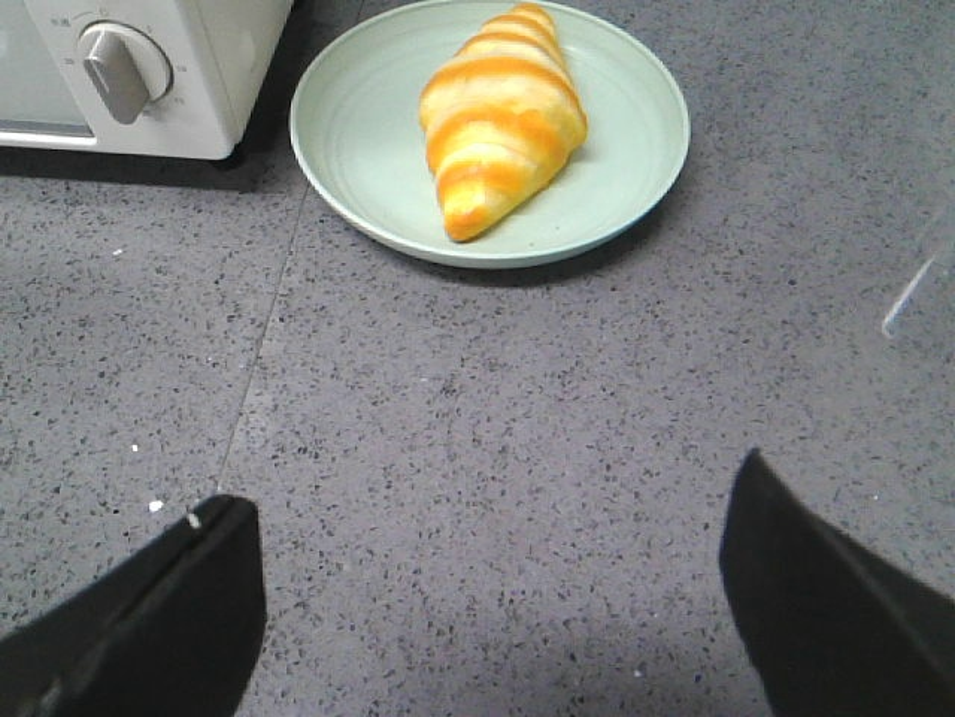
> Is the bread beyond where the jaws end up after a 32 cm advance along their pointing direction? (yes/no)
No.
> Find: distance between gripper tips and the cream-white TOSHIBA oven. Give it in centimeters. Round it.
26 cm from the fingertips.
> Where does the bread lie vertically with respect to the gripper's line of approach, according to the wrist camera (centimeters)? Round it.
Go 5 cm up.
